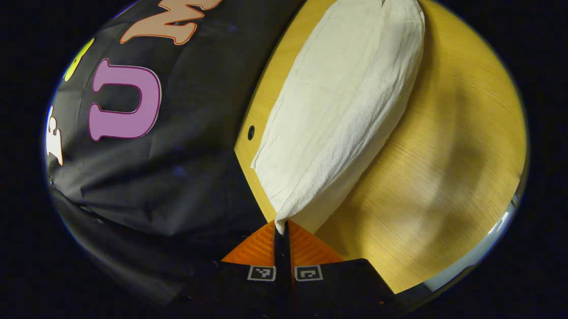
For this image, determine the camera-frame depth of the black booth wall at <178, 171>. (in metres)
0.511 m
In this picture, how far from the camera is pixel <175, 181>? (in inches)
20.1 in
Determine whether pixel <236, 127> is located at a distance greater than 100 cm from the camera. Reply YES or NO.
NO
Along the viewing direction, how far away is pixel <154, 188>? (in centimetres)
45.9 cm
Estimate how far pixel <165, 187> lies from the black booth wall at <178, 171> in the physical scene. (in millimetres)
89 mm
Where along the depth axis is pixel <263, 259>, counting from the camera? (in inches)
3.0 in
